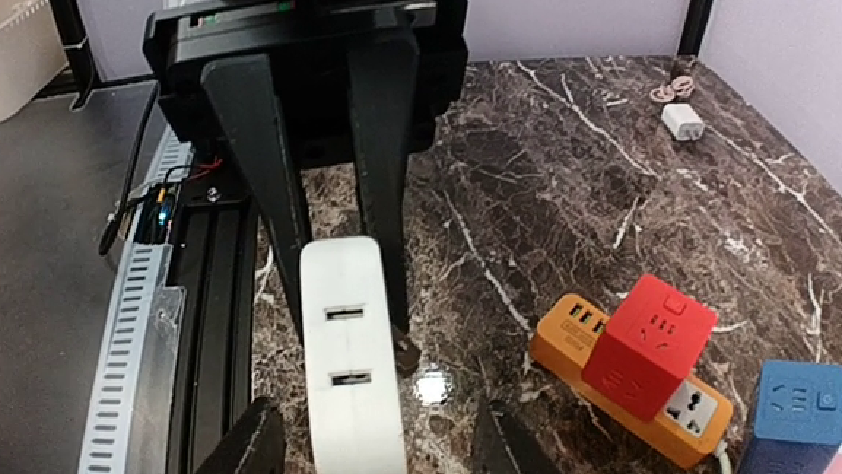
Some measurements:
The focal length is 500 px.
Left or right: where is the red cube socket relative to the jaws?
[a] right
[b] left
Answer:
a
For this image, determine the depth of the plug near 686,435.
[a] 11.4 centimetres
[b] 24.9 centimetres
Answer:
b
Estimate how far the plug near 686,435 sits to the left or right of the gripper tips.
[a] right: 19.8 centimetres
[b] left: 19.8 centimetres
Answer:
a
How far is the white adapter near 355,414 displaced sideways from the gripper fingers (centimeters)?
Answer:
left: 0.4 centimetres
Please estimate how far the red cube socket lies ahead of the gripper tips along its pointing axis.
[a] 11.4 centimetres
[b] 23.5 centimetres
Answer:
a
